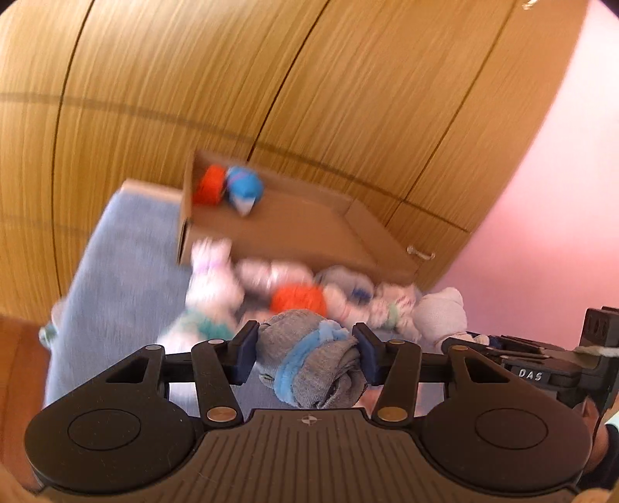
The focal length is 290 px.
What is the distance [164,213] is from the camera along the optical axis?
0.34 meters

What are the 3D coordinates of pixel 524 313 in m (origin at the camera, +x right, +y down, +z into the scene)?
(0.610, 0.141, 0.659)

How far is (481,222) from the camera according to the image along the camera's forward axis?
0.80m

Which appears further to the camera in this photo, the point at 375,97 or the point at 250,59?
the point at 375,97

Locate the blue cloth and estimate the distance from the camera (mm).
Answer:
(116, 271), 235 mm

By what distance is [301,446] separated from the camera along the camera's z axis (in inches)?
1.99

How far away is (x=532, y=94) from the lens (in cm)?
53.5

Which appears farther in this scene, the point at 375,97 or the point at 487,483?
the point at 375,97

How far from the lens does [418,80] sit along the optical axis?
45.5 centimetres

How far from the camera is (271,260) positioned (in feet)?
0.95

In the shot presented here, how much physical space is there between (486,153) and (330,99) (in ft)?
1.54

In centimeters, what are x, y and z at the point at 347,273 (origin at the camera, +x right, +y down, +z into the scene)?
(4.2, 1.0, 32.1)

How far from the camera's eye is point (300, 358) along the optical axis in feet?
0.39

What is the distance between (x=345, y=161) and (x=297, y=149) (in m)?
0.10

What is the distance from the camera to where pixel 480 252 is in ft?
2.62

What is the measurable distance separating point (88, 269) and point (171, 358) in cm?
20.9

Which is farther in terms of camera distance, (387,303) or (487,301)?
(487,301)

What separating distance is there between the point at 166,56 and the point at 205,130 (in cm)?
14.7
